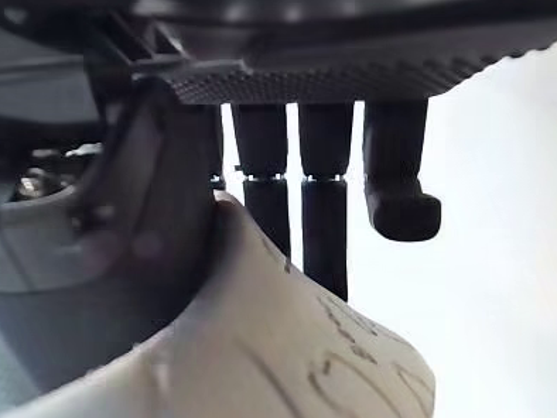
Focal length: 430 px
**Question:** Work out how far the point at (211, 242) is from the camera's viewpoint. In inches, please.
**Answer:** 3 inches

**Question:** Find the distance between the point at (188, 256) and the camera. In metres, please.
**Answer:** 0.06 metres

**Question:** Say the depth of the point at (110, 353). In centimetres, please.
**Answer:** 6 centimetres

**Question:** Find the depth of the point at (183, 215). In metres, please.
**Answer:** 0.06 metres

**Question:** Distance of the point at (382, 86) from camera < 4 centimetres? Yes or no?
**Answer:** No

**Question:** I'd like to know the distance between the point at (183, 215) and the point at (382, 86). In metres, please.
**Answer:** 0.04 metres

